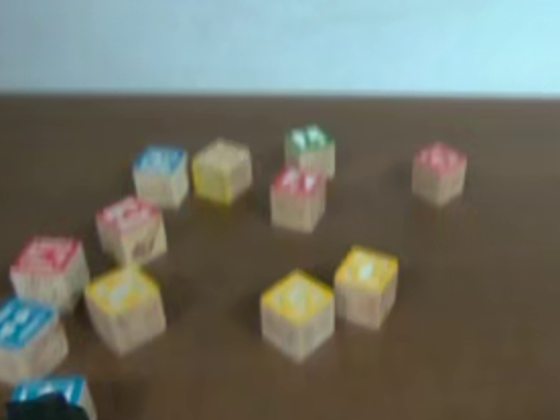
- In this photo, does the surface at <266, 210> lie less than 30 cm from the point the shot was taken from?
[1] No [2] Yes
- 1
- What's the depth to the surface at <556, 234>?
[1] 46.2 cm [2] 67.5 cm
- 1
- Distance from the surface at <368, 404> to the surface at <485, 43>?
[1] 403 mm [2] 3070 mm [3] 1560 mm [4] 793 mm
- 1
